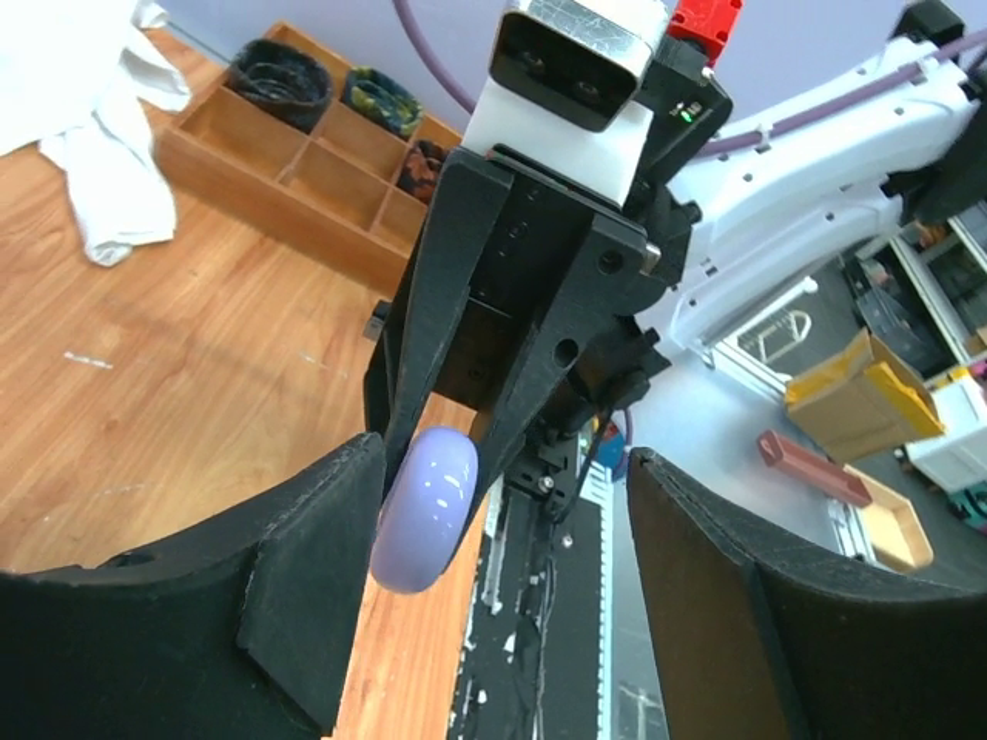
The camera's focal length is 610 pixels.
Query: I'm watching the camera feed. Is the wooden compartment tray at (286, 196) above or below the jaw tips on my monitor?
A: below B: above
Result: B
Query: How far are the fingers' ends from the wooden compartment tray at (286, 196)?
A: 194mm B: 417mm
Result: B
